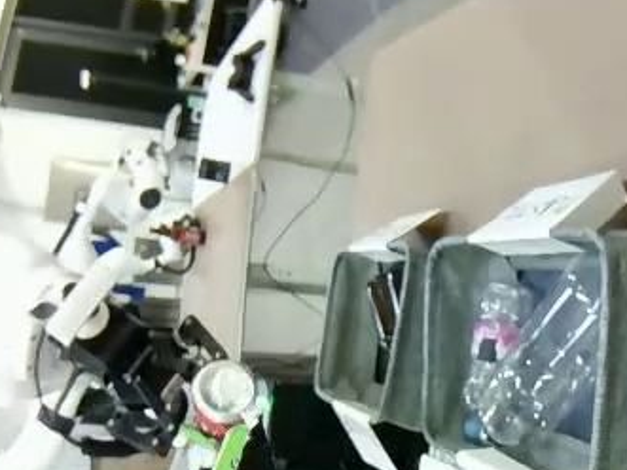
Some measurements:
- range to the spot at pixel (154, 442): 630 millimeters
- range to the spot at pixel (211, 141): 2483 millimeters
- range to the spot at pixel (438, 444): 691 millimeters
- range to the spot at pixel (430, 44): 1003 millimeters
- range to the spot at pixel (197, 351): 639 millimeters
